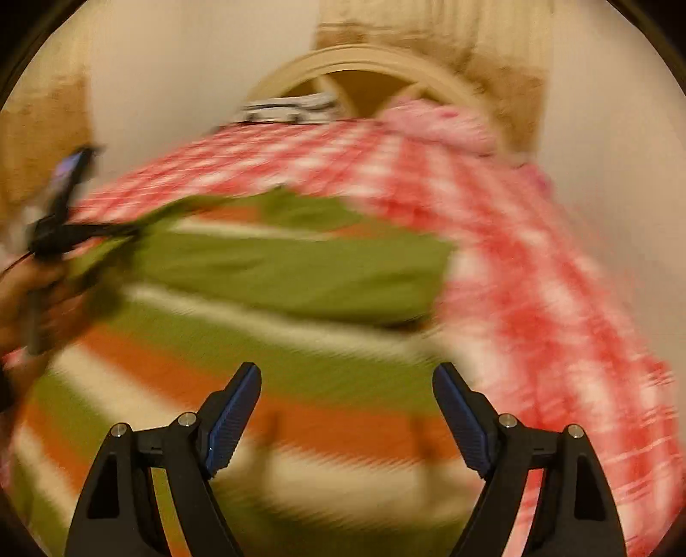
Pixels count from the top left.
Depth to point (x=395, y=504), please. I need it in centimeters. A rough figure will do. It's 11 cm away.
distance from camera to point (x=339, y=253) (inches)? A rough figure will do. Maybe 11 in.
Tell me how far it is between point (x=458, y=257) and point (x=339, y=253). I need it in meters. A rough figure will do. About 0.16 m, straight-line.
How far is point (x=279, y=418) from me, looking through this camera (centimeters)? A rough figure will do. That's 14 cm.
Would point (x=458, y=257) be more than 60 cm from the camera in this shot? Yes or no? No.
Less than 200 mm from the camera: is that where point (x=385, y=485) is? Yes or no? Yes.
